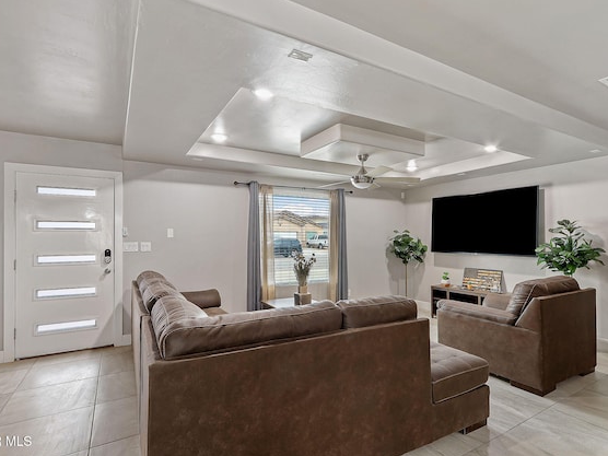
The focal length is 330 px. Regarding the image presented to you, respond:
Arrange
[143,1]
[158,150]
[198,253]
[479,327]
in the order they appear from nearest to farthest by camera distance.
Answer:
[143,1] → [479,327] → [158,150] → [198,253]

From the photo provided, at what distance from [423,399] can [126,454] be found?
1.94 meters

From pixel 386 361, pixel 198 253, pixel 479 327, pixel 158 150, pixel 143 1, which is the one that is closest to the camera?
pixel 143 1

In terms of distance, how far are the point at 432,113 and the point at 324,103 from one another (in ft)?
3.03

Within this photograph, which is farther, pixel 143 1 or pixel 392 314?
pixel 392 314

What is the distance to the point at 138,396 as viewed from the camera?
8.32 ft

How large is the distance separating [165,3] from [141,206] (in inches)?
140

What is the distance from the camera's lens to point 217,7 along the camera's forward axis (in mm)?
1473

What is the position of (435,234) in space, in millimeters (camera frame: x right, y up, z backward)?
(2513, -128, -6198)

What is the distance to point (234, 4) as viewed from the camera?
59.4 inches

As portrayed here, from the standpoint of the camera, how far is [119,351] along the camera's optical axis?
4021 millimetres

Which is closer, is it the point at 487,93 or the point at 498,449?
the point at 498,449

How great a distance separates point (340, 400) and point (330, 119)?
2.66 metres

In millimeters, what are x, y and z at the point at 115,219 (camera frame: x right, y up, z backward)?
(-2475, 113, -4278)

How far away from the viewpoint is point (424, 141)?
14.0 ft

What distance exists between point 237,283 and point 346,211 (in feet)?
8.16

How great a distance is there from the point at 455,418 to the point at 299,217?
13.5ft

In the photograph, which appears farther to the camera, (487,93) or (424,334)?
(487,93)

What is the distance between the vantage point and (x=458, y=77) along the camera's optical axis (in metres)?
2.38

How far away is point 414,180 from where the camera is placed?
4.61 metres

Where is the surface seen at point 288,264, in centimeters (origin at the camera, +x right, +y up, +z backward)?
(-28, -63, -570)

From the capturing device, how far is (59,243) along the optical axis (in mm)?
3972

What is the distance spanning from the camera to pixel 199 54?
182 cm
